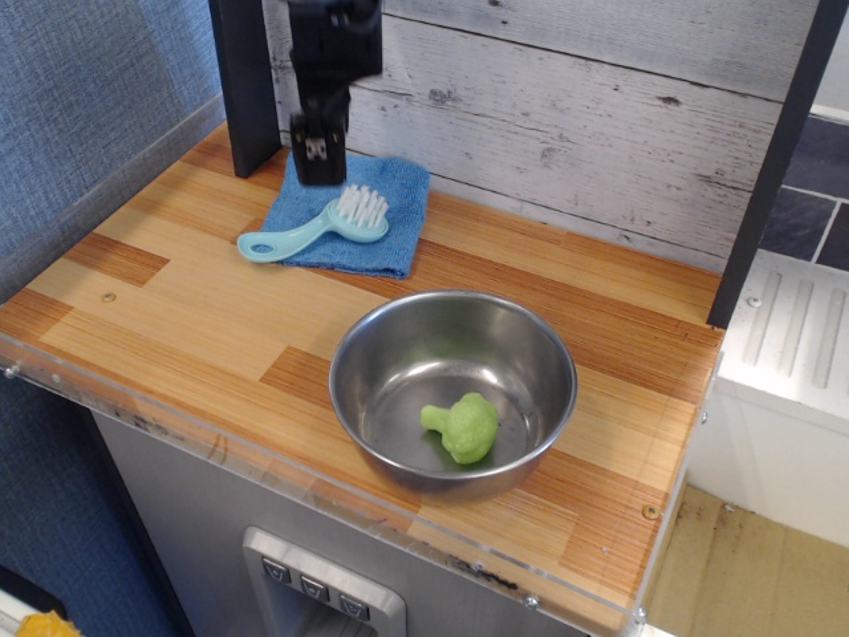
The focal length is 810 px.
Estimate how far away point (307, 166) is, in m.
0.46
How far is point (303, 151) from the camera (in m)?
0.44
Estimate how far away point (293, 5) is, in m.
0.41
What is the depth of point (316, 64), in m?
0.43
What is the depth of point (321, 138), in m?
0.42
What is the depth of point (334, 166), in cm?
45.9
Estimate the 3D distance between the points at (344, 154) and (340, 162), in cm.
0.5
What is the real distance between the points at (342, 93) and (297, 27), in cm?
8.0
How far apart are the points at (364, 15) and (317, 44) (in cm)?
3.0
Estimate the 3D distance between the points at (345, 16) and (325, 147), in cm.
6.7
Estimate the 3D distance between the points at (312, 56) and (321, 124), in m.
0.04
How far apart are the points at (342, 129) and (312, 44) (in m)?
0.05
